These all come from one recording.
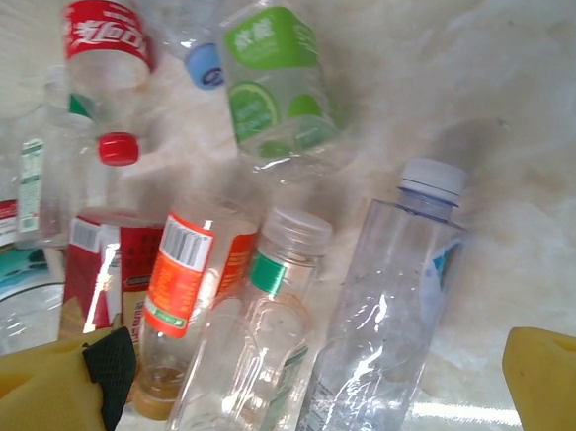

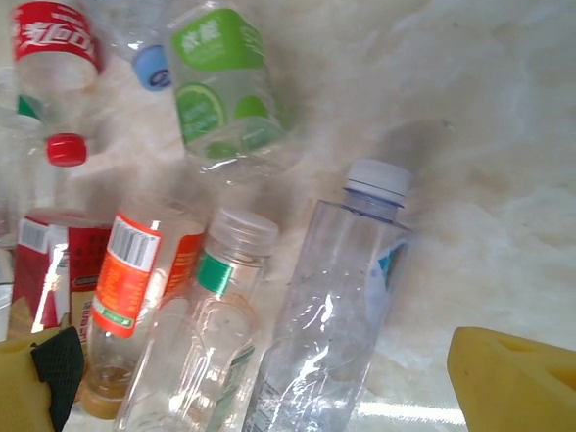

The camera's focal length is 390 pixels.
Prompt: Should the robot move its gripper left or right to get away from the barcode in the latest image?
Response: right

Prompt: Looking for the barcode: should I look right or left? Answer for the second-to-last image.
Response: left

